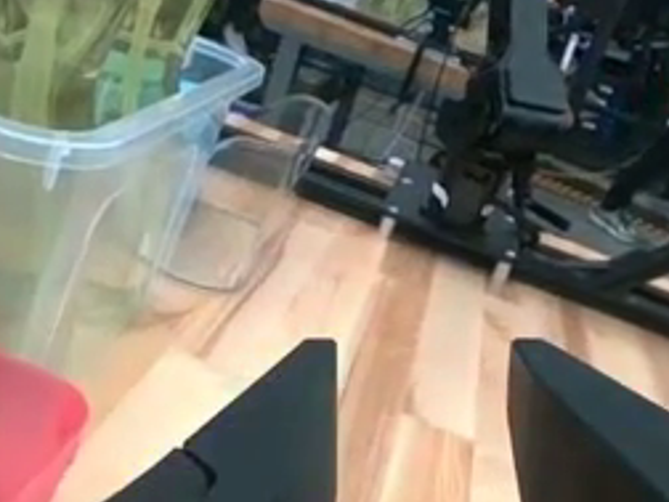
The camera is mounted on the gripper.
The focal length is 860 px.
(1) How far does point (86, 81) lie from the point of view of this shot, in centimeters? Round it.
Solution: 36 cm
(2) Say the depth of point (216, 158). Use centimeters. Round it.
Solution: 79 cm
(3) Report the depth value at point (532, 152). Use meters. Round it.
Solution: 0.74 m
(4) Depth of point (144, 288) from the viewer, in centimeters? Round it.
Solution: 50 cm
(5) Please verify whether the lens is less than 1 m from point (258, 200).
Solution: yep
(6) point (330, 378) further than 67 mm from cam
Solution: yep
